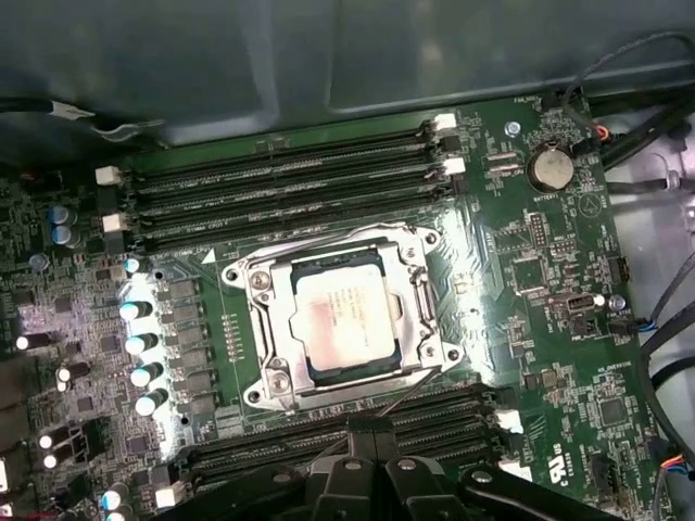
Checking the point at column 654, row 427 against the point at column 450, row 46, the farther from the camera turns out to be the point at column 654, row 427.
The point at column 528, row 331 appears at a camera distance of 21 centimetres.
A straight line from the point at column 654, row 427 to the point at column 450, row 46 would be 21 centimetres long.
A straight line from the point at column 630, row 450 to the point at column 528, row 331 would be 8 centimetres long.
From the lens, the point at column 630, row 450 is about 21 centimetres away.
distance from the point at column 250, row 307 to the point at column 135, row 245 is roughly 6 centimetres
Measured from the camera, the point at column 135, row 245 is 18 centimetres away.
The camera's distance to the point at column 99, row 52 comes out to 13 centimetres.
